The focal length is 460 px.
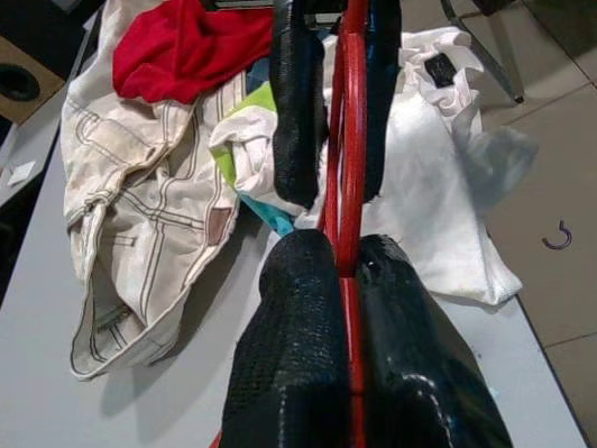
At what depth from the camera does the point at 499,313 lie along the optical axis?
26.6 centimetres

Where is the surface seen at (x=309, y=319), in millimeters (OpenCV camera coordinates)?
(1, 13, 64)

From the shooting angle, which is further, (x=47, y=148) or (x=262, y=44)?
(x=47, y=148)

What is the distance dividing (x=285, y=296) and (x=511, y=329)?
230mm

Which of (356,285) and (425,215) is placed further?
(425,215)

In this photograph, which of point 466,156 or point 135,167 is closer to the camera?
point 466,156

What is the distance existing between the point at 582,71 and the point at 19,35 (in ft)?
4.380

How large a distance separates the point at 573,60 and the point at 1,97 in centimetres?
143.0

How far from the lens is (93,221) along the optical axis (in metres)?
0.437

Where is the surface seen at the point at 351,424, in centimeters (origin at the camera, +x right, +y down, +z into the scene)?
(0.7, 2.8, 6.4)

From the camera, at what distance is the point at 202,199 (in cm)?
44.1

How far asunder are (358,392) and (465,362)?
0.016 m

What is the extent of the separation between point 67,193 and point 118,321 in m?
0.156

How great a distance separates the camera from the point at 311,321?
0.064 meters

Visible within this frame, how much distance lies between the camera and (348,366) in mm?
61

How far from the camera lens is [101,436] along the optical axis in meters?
0.423

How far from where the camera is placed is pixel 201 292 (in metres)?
0.433

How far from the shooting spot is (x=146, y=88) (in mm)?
503

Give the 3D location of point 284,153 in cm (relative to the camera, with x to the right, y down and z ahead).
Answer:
(-0.4, -2.2, 14.4)

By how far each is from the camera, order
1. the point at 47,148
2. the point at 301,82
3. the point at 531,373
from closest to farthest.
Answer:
the point at 301,82 → the point at 531,373 → the point at 47,148

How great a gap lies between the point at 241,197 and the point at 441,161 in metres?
0.167

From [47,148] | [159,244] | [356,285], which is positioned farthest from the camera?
[47,148]

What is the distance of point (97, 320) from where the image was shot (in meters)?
0.435
